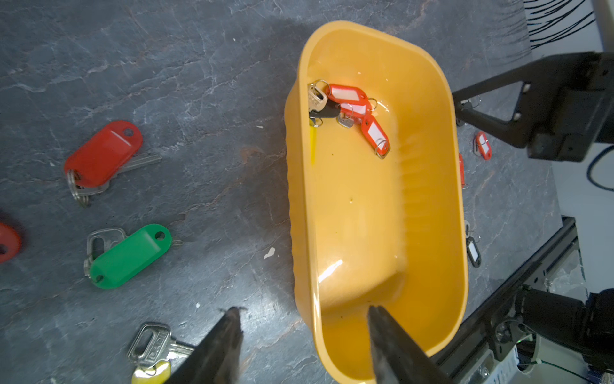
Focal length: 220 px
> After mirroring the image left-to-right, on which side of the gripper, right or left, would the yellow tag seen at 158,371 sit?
right
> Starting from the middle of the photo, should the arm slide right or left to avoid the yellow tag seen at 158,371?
right
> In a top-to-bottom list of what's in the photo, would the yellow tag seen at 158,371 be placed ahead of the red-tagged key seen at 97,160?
no
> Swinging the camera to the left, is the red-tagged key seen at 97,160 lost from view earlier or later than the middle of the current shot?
later
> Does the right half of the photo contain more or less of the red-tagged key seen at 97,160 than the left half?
less
